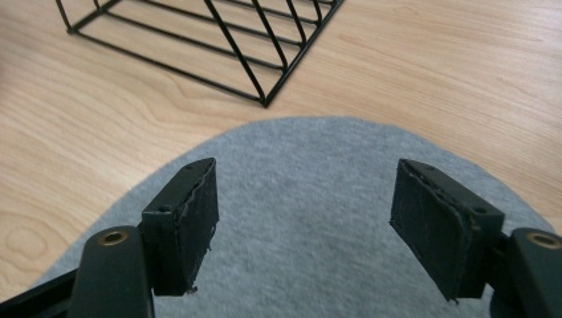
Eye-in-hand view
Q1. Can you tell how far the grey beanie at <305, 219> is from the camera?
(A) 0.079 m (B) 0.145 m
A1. B

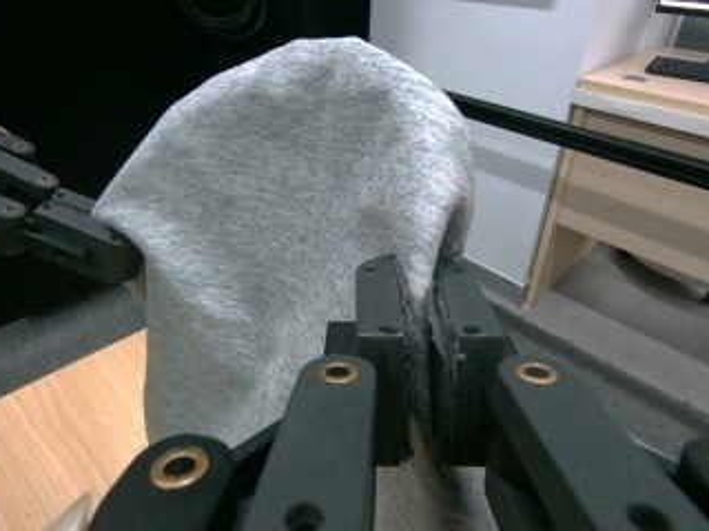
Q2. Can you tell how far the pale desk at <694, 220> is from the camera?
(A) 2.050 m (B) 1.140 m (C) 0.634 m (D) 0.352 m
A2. B

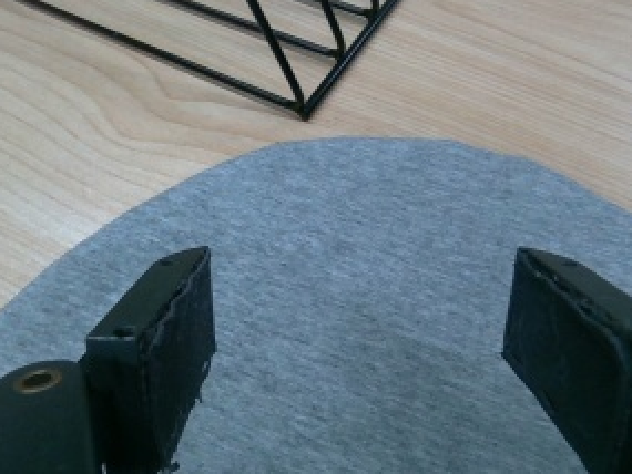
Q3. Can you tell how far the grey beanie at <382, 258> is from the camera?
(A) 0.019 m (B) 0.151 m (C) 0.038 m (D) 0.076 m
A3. B

